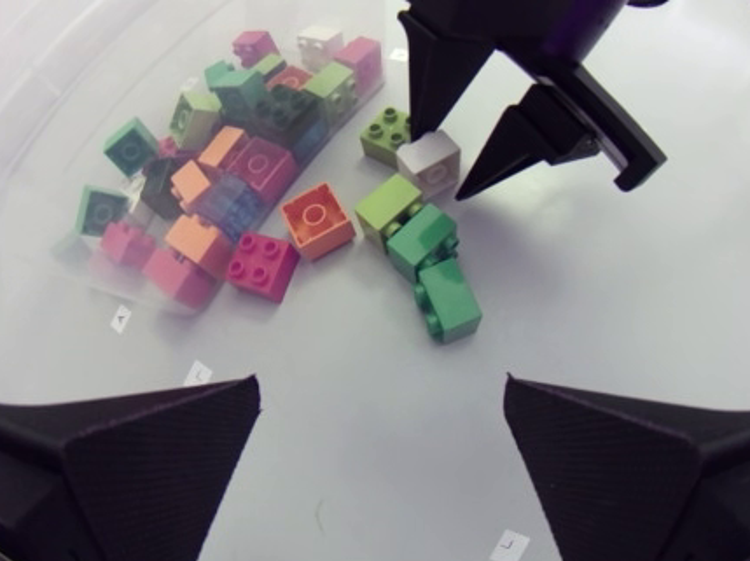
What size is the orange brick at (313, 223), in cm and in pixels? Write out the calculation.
Actual span ≈ 3.2 cm
Edge pixels: (292, 235), (341, 209)
Span in pixels = sqrt((341 - 292)^2 + (235 - 209)^2) = 55 px
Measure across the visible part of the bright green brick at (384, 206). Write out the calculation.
Actual span ≈ 2.3 cm
Edge pixels: (370, 193), (402, 222)
Span in pixels = sqrt((402 - 370)^2 + (222 - 193)^2) = 43 px
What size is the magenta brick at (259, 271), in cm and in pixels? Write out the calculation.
Actual span ≈ 3.3 cm
Edge pixels: (251, 293), (273, 237)
Span in pixels = sqrt((273 - 251)^2 + (293 - 237)^2) = 60 px
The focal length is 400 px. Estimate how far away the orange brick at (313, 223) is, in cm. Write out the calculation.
Depth = focal length * actual span / span in pixels = 400 * 3.2 / 55 = 23.3 cm
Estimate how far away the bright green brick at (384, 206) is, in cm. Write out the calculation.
Depth = focal length * actual span / span in pixels = 400 * 2.3 / 43 = 21.4 cm
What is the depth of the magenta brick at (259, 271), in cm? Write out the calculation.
Depth = focal length * actual span / span in pixels = 400 * 3.3 / 60 = 22.0 cm
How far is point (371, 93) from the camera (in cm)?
26.8
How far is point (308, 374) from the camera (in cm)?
20.8
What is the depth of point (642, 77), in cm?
25.0
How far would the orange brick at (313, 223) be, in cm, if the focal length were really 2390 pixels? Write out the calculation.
Depth = focal length * actual span / span in pixels = 2390 * 3.2 / 55 = 139.1 cm
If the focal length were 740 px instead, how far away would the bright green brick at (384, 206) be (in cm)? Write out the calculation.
Depth = focal length * actual span / span in pixels = 740 * 2.3 / 43 = 39.6 cm
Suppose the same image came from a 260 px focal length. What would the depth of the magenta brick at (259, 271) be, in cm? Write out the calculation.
Depth = focal length * actual span / span in pixels = 260 * 3.3 / 60 = 14.3 cm
